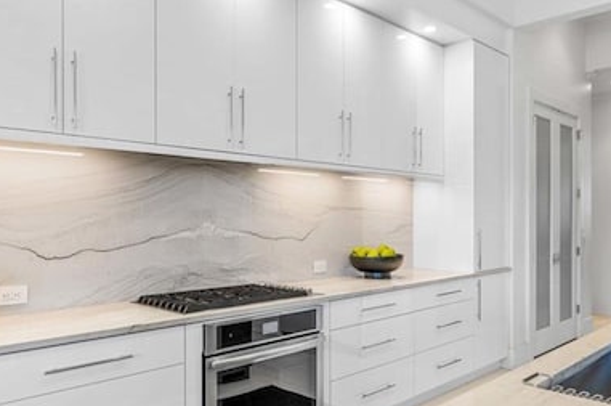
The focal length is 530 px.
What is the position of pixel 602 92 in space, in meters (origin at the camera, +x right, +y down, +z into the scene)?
(3.62, -1.35, 6.39)

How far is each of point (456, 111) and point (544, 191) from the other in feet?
4.50

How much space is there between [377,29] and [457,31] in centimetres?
70

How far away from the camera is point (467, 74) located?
13.2 feet

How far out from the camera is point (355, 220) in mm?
3777

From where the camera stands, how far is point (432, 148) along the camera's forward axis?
394 cm

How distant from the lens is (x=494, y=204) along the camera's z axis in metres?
4.19

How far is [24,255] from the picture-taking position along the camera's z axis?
2.30 meters

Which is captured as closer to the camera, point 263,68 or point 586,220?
point 263,68

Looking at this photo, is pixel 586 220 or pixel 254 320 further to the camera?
pixel 586 220

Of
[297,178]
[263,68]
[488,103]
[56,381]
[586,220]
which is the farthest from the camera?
[586,220]

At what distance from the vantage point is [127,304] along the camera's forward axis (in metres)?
2.53

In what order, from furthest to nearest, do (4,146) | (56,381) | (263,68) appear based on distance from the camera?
(263,68), (4,146), (56,381)

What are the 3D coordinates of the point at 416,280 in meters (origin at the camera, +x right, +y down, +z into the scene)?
(0.73, 0.51, 3.45)

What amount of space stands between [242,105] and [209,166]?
1.38 ft

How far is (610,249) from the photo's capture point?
6382 millimetres

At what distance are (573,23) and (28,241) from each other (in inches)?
205

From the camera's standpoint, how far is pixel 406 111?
12.3ft

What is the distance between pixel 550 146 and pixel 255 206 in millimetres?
3098

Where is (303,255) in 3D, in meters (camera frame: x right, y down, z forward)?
(-0.01, 0.34, 3.42)

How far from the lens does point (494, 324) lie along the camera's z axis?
411 centimetres

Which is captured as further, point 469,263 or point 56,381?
point 469,263

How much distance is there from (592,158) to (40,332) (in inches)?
258
